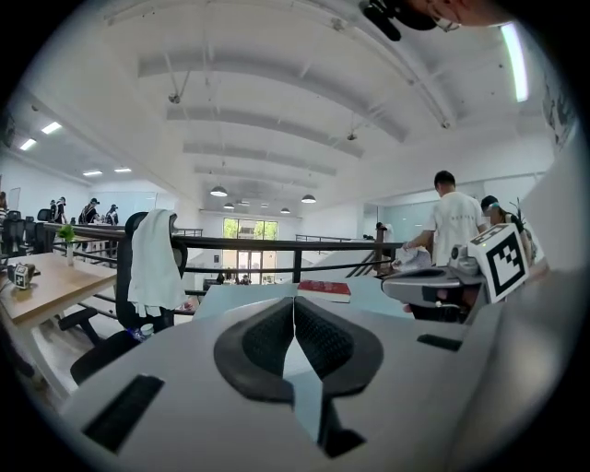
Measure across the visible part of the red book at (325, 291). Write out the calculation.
Actual size ≈ 27.0 cm
Edges: (297, 289), (350, 293)
Size in pixels = √((350 − 297)² + (293 − 289)²) = 53 px
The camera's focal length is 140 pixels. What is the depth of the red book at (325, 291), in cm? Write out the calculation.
Depth = focal length × actual size ÷ size in pixels = 140 × 27.0 ÷ 53 = 71.3 cm
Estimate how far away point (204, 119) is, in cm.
240.4
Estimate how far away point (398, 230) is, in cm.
472.6
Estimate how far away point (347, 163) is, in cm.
472.2
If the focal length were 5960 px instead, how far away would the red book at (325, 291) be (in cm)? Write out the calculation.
Depth = focal length × actual size ÷ size in pixels = 5960 × 27.0 ÷ 53 = 3036.2 cm
